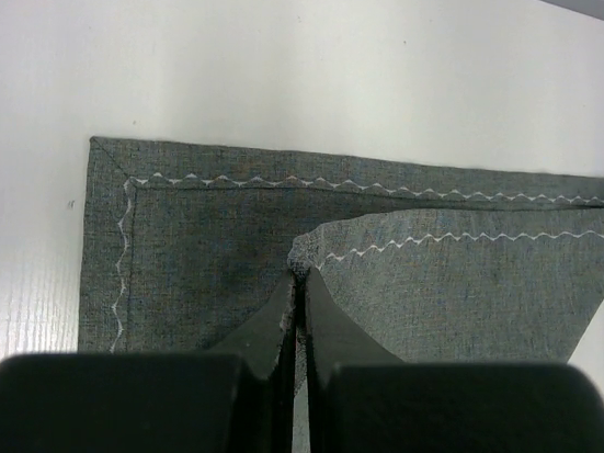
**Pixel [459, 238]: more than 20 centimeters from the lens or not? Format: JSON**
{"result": true}

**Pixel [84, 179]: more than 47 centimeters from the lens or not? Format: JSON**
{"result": false}

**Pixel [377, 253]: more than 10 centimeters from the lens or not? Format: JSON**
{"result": true}

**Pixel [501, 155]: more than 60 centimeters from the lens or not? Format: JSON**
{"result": false}

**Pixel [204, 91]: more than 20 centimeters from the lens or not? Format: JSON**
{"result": true}

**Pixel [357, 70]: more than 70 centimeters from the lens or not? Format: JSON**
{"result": false}

